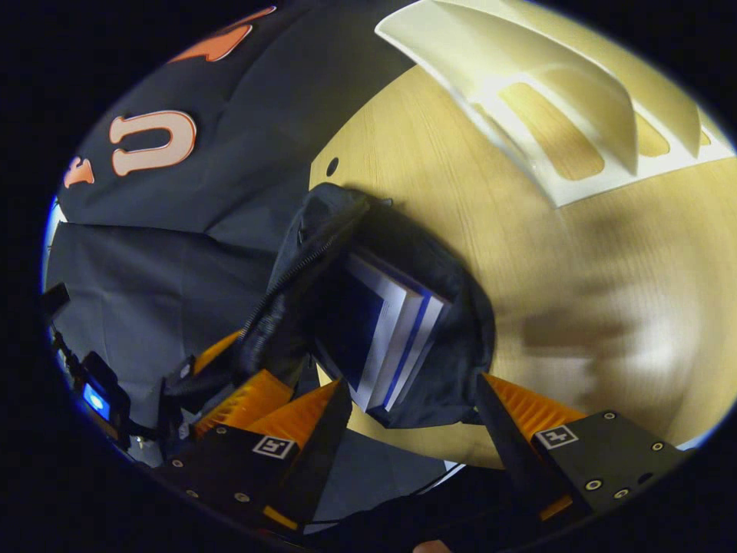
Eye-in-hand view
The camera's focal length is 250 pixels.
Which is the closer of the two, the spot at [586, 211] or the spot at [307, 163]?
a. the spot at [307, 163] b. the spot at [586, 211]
b
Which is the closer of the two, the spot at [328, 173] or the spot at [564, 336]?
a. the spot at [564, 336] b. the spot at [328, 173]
a
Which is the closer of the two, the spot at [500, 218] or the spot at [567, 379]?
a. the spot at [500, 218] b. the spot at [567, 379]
b
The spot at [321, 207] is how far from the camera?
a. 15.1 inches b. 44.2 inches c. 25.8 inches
a
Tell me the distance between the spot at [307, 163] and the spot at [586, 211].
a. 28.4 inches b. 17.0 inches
a
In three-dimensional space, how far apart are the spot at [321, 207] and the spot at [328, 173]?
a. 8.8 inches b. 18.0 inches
a
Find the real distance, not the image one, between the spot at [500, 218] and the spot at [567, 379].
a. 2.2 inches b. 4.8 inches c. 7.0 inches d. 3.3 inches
c
